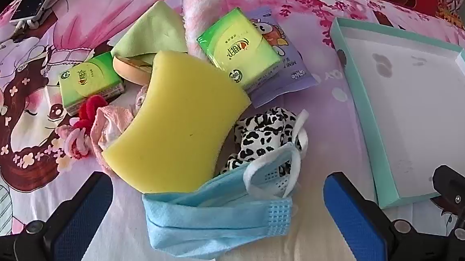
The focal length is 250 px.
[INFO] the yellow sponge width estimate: 60 millimetres.
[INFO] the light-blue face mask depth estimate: 113 millimetres.
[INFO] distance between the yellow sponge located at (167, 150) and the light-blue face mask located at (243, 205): 60 millimetres.
